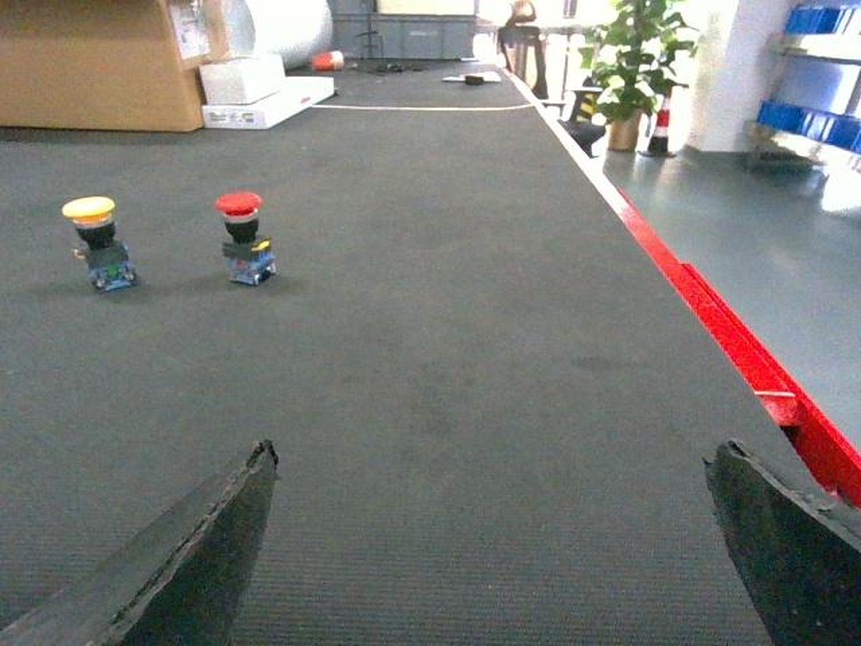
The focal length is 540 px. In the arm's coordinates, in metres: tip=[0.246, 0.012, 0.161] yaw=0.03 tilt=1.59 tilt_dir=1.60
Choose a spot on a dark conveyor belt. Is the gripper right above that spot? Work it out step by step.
Dark conveyor belt: at (489, 396)
Where the gripper would land: below the picture
Offset right in the picture ≈ 0.021 m
Offset up in the picture ≈ 0.230 m
Picture right, in the arm's axes = (cos(yaw), sin(yaw)) = (cos(0.03), sin(0.03)) = (1.000, 0.030)
Picture up, in the arm's axes = (-sin(yaw), cos(yaw)) = (-0.030, 1.000)
Move = offset right × picture right + offset up × picture up = 0.021 × (1.000, 0.030) + 0.230 × (-0.030, 1.000) = (0.014, 0.231) m
Goal = tip + move = (0.246, 0.012) + (0.014, 0.231) = (0.260, 0.243) m
Length of the move = √(0.014² + 0.231²) = 0.231 m
Lined up (within 0.02 m)? 0.231 ≥ 0.02, so no
